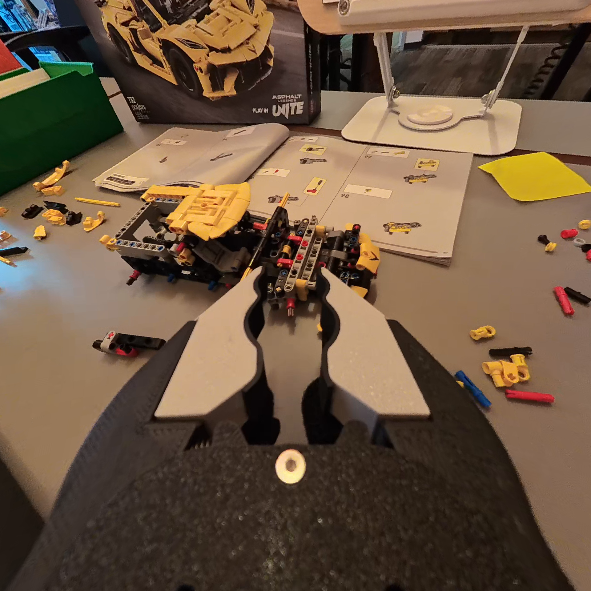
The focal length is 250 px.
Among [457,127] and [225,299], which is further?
[457,127]

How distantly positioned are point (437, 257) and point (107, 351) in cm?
29.1

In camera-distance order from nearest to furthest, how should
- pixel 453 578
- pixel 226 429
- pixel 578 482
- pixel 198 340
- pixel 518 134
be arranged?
pixel 453 578 < pixel 226 429 < pixel 198 340 < pixel 578 482 < pixel 518 134

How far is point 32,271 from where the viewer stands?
0.287m

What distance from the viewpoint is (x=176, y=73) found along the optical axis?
0.423 metres

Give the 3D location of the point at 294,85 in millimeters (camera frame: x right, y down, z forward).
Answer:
(-1, -321, 379)

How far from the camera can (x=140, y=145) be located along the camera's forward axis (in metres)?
0.458

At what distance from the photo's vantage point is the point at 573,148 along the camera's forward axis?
293mm

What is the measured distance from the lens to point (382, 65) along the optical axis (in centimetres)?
33.4

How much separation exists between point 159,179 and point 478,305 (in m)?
0.420

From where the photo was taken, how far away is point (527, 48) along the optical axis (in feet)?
7.514

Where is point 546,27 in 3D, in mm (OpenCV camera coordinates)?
(2291, -2446, 2266)

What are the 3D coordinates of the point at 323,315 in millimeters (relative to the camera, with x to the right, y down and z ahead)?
(12, 8, 107)

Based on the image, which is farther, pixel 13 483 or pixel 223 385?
pixel 13 483

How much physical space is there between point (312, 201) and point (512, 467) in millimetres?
281

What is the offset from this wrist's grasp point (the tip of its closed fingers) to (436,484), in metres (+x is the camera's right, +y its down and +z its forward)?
(0.027, 0.051, -0.105)

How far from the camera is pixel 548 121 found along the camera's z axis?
33.3 cm

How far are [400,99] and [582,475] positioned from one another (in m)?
0.512

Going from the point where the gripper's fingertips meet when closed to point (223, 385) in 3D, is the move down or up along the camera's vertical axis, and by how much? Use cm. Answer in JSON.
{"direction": "down", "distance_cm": 4.0}

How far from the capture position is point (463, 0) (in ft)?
0.708

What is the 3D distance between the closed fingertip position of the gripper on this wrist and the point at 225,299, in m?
0.057

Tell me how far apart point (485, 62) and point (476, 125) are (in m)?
3.077

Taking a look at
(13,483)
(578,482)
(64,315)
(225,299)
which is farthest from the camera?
(64,315)

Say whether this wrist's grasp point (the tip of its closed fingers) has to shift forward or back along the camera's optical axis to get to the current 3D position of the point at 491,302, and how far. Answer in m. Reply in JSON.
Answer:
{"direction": "forward", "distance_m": 0.042}

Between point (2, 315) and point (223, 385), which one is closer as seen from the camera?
point (223, 385)

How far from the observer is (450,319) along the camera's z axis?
0.191 meters

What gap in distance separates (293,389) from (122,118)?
71.5cm
